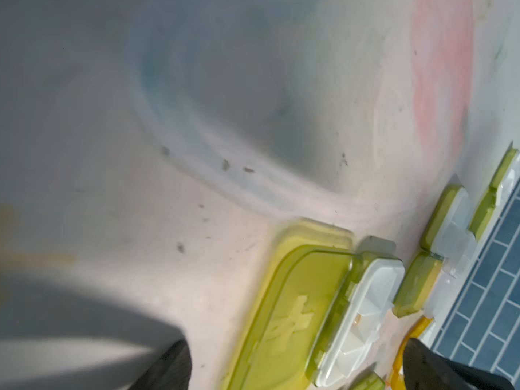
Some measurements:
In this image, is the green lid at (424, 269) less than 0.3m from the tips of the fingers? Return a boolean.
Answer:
True
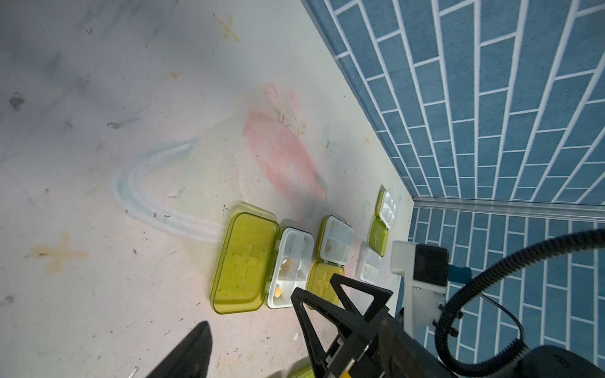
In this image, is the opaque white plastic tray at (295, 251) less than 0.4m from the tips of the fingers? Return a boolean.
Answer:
True
